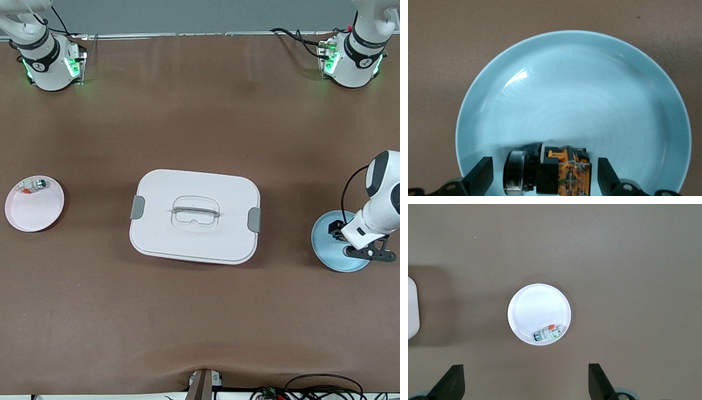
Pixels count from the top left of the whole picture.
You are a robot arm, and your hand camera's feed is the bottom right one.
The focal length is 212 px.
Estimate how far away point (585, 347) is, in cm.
64.0
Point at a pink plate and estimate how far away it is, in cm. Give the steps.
Pixel: (534, 306)
Endpoints: (507, 314), (571, 314)
Size in pixels = 571 - 507 = 64 px
Actual size ≈ 18.5 cm
Depth = focal length · actual size / size in pixels = 212 · 18.5 / 64 = 61.3 cm
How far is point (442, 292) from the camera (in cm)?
64.1
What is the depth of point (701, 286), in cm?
59.6
